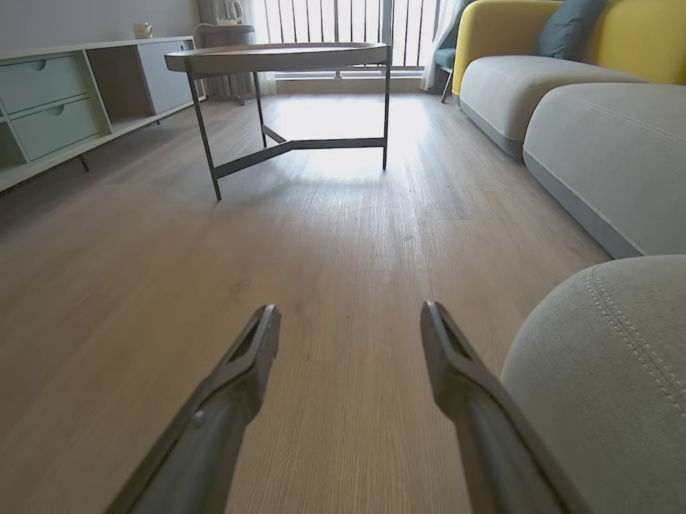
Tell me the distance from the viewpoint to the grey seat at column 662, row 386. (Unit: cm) 21cm
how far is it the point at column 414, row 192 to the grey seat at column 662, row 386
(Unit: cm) 111cm
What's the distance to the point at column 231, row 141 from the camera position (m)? 1.93m
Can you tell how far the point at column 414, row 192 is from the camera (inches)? 50in
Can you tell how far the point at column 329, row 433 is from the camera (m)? 0.54m
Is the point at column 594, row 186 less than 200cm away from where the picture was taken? yes
